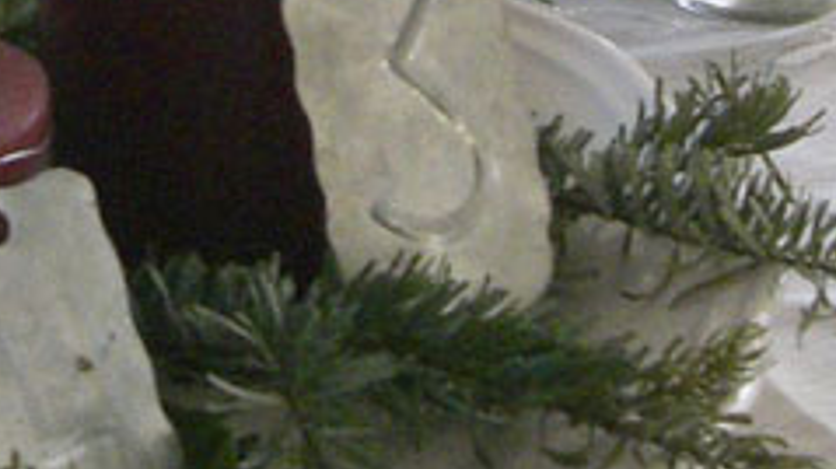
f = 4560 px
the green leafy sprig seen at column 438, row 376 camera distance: 30 inches
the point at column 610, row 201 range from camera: 33 inches
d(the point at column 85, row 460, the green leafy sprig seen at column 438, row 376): 3 inches
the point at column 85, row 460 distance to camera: 29 inches
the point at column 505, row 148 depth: 32 inches
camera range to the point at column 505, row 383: 30 inches
